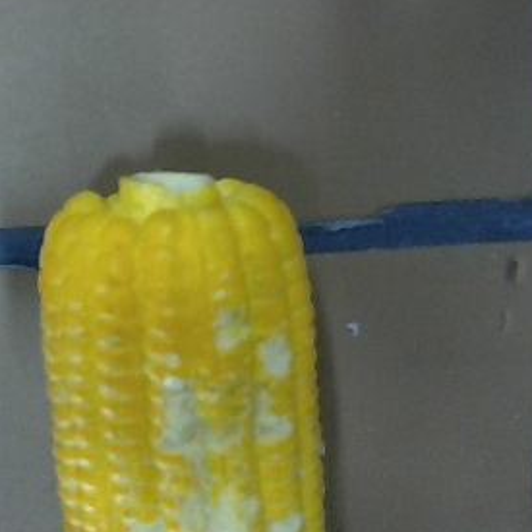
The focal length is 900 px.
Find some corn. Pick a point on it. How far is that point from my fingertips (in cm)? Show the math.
Where the fingertips would meet: pixel (256, 462), depth ≈ 16.0 cm
Corn: pixel (175, 291), depth ≈ 15.1 cm
Ahead = object depth - fingertip depth = 15.1 - 16.0 = -0.9 cm
Right of the fingertips ≈ -1.4 cm
Down from the fingertips ≈ -3.2 cm
Total distance = sqrt(ahead^2 + right^2 + down^2) = sqrt((-0.9)^2 + (-1.4)^2 + (-3.2)^2) = 3.6 cm
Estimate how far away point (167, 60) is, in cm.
19.2
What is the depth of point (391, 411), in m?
0.20
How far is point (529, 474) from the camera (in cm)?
20.3
